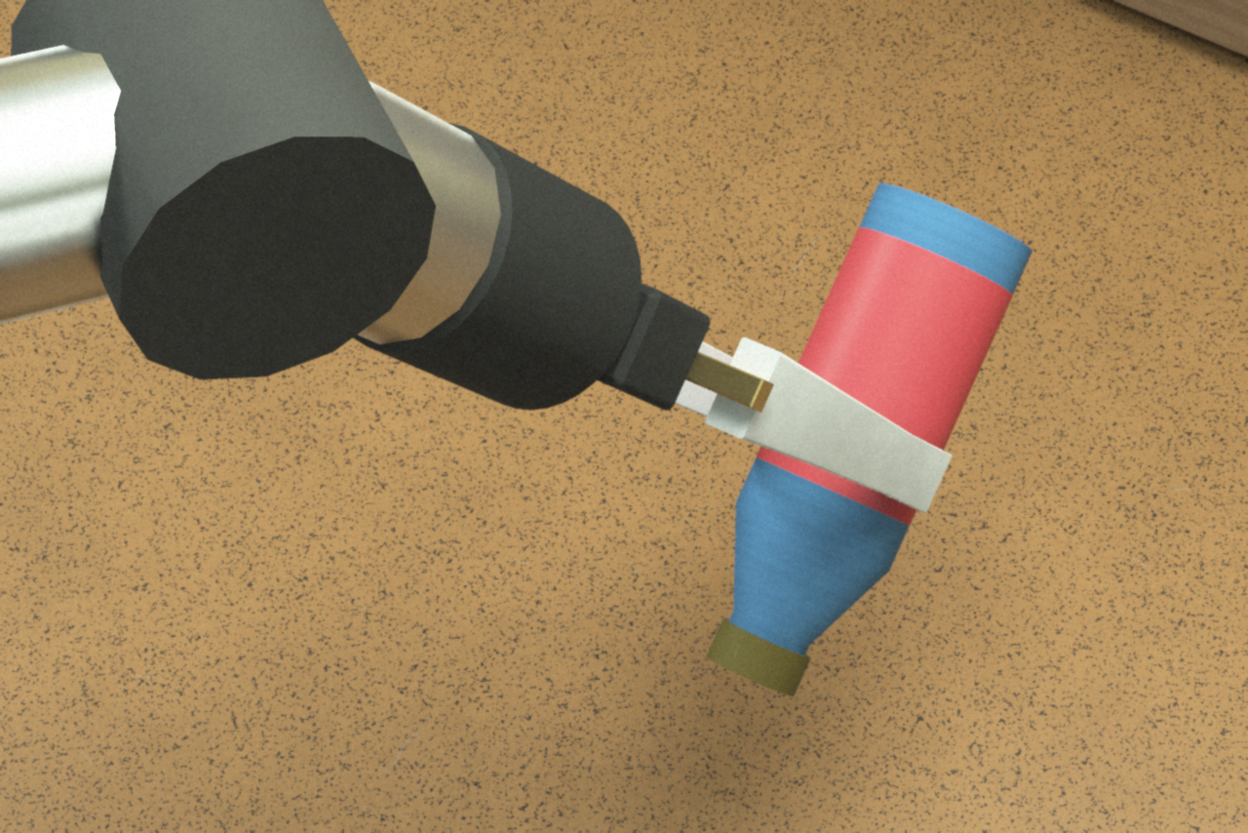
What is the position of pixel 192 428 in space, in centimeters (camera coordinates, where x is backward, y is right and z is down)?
(-111.4, -16.7, 0.5)

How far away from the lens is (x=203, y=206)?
61.9 centimetres

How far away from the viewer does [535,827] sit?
100.3 cm

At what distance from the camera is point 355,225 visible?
64.5 cm

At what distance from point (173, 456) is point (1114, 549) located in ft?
1.181

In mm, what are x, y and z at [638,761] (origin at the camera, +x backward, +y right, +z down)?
(-1018, 5, 122)

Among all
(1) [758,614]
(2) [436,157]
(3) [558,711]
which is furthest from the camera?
(3) [558,711]

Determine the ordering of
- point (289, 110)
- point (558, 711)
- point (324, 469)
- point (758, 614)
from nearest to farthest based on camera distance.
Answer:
1. point (289, 110)
2. point (758, 614)
3. point (558, 711)
4. point (324, 469)

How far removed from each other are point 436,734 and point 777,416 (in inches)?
11.68

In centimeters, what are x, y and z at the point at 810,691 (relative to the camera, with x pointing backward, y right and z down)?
(-103.4, 6.7, 9.9)

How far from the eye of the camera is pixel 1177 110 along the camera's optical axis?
120.4 cm

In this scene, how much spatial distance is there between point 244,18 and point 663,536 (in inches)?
18.42

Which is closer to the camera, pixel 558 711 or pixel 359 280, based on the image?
pixel 359 280

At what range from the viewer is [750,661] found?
878 millimetres

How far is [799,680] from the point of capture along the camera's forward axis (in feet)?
2.910

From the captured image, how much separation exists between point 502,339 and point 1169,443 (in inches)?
17.68

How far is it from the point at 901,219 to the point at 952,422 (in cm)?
6.5

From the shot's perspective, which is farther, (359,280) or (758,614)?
(758,614)

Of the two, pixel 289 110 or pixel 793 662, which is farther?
pixel 793 662

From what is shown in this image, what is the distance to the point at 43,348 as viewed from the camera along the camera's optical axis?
3.741ft

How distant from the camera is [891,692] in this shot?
103.3cm

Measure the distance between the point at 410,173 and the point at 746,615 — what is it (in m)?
0.282

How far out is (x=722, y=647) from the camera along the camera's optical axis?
2.898ft
